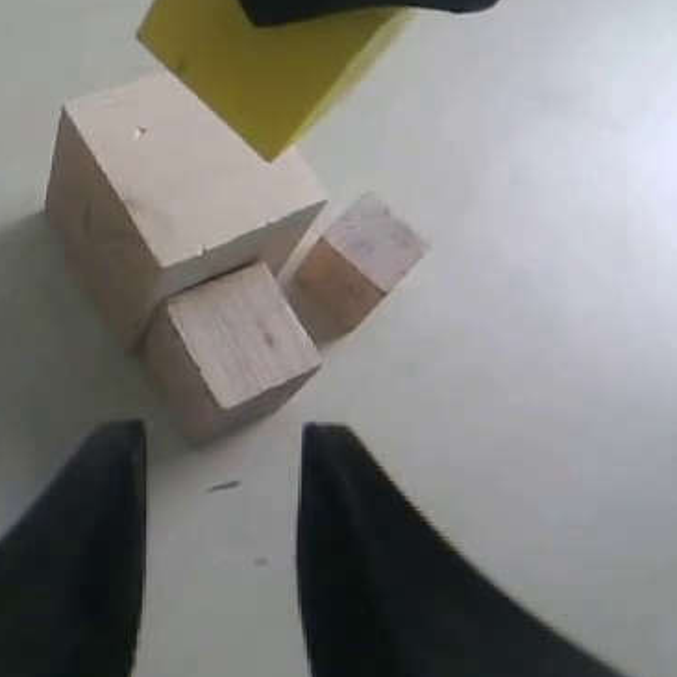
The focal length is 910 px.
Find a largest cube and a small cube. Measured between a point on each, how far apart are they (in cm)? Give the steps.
Largest cube: at (163, 204), depth: about 34.6 cm
Small cube: at (230, 352), depth: about 35.8 cm
Difference across the image: about 6.3 cm
Depth difference = 35.8 - 34.6 = 1.2 cm
Total distance = sqrt(difference across the image^2 + depth difference^2) = sqrt(6.3^2 + 1.2^2) = 6.4 cm
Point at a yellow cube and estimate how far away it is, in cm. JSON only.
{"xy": [270, 80], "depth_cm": 23.5}
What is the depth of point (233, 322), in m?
0.364
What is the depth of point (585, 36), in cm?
58.6
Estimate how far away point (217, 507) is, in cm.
37.6
